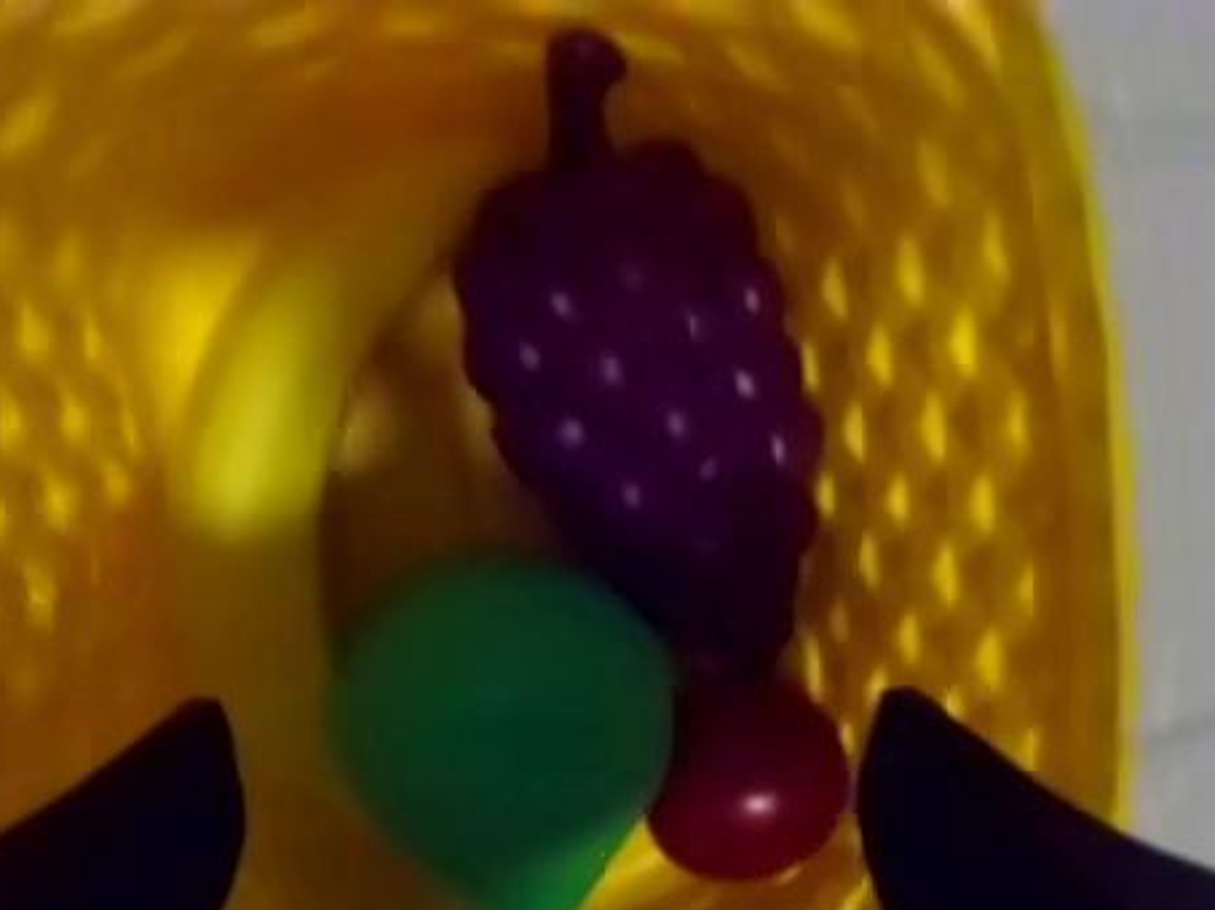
How wide is the green pear where the fingers would close on it?
A: 12 cm
B: 3 cm
C: 25 cm
D: 6 cm
Answer: D
depth of the small red fruit
A: 11 cm
B: 7 cm
C: 18 cm
D: 28 cm
Answer: C
If you measured straight from the banana @ (x=258, y=402) to the small red fruit @ (x=750, y=782) with a ruler, what would you get?
A: 6 cm
B: 11 cm
Answer: B
What depth does the camera see the green pear at?
A: 31 cm
B: 17 cm
Answer: B
